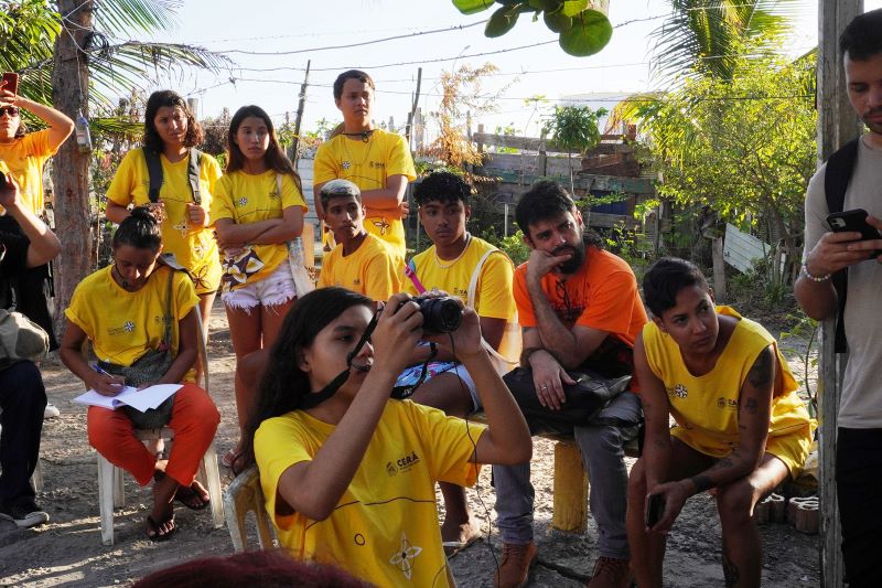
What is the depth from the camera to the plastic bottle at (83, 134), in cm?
760.9
